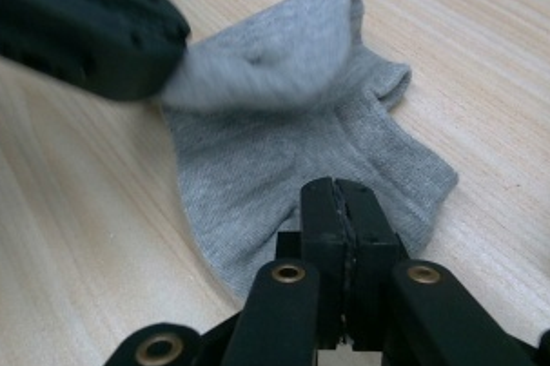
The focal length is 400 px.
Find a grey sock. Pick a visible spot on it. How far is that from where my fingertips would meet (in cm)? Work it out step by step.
Where the fingertips would meet: pixel (329, 216), depth ≈ 11.2 cm
Grey sock: pixel (282, 93), depth ≈ 10.1 cm
Ahead = object depth − fingertip depth = 10.1 − 11.2 = -1.1 cm
Right of the fingertips ≈ -1.3 cm
Down from the fingertips ≈ -3.3 cm
Straight-line distance = √(ahead² + right² + down²) = √((-1.1)² + (-1.3)² + (-3.3)²) = 3.7 cm
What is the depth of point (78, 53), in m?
0.086
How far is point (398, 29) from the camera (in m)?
0.148
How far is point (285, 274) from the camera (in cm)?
7.1
